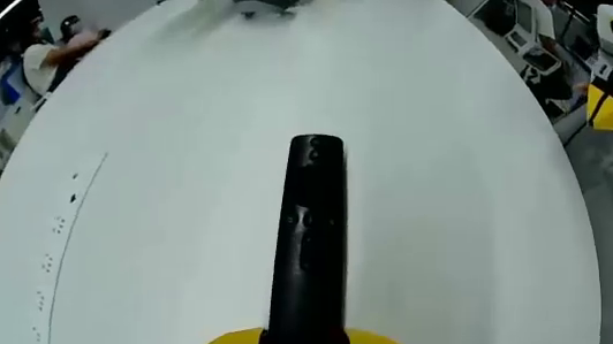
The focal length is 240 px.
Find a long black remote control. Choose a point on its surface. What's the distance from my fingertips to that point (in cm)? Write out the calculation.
Where the fingertips would meet: at (302, 301), depth ~ 12.4 cm
Long black remote control: at (305, 245), depth ~ 12.5 cm
Forward = object depth - fingertip depth = 12.5 - 12.4 = 0.1 cm
Right of the fingertips ~ 0.2 cm
Down from the fingertips ~ -3.1 cm
Straight-line distance = sqrt(forward**2 + right**2 + down**2) = sqrt(0.1**2 + 0.2**2 + (-3.1)**2) = 3.1 cm
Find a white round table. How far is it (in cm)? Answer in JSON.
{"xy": [478, 167], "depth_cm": 17.7}
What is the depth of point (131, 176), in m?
0.182
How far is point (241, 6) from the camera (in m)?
0.291
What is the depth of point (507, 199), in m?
0.162
